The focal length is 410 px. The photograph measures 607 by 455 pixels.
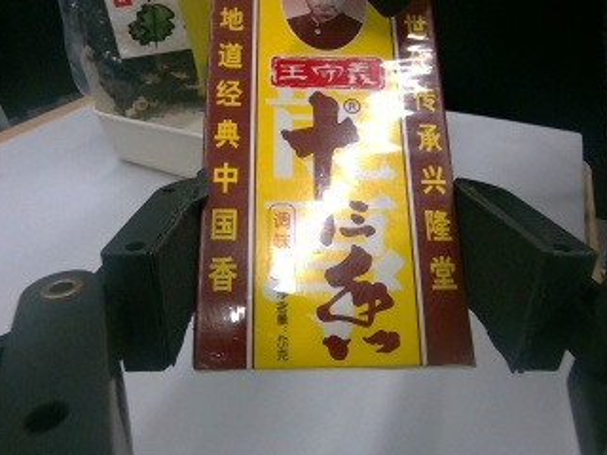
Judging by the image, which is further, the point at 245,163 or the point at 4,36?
the point at 4,36

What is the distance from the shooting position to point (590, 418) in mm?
61

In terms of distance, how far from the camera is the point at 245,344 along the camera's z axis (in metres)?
0.077

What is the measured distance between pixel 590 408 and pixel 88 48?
368mm

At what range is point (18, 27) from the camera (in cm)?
196.1

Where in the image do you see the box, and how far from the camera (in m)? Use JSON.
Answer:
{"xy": [331, 190], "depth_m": 0.087}

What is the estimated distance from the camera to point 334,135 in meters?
0.091

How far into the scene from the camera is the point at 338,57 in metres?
0.096

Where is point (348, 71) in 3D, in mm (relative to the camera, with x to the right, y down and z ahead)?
(10, -36, 95)

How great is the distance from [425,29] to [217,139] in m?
0.057

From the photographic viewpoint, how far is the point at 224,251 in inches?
3.22

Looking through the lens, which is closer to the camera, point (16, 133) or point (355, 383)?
point (355, 383)

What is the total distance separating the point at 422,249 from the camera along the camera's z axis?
8.4 cm

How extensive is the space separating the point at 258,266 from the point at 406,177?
0.121 feet

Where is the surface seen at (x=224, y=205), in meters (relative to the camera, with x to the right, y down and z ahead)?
(-0.016, -0.004, 0.085)

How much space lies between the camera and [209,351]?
0.077 metres

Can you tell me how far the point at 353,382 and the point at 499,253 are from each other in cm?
13.7

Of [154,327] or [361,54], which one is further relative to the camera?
[361,54]
